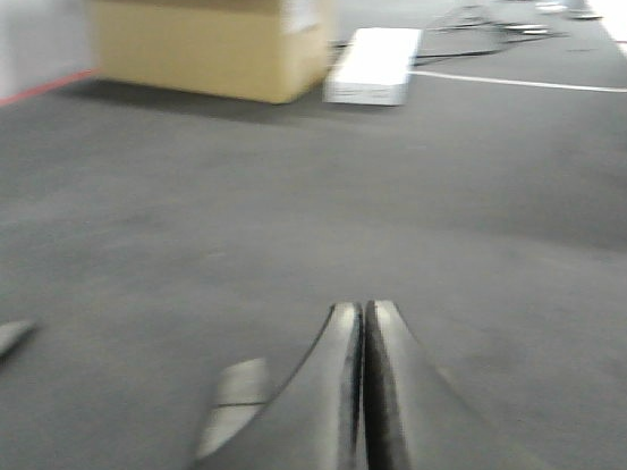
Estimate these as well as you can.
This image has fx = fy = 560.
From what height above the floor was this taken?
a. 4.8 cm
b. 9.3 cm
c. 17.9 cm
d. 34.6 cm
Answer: d.
